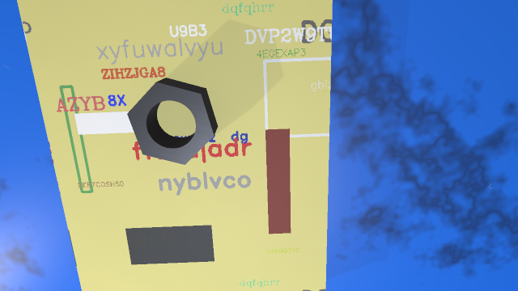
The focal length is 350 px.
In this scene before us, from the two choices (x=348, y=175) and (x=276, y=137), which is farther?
(x=348, y=175)

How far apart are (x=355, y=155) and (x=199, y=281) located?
0.131 meters

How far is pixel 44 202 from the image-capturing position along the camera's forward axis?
0.239 metres

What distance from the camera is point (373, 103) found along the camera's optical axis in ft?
0.729

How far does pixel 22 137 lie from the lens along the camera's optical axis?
0.740ft

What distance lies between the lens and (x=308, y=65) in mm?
189

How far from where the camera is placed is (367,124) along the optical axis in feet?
0.742

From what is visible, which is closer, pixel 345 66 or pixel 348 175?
pixel 345 66

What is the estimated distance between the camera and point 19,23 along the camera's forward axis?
0.205 meters

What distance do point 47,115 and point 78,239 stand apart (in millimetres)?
79

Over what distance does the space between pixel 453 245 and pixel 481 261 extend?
27 millimetres

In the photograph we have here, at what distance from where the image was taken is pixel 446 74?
0.217m

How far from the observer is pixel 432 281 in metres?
0.262

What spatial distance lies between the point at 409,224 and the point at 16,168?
0.270 meters

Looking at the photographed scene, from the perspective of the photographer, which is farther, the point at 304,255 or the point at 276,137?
the point at 304,255

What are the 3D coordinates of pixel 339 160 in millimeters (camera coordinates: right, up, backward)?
(54, -10, -233)

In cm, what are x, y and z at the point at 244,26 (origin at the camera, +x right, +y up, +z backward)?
(-0.8, 6.2, -18.2)
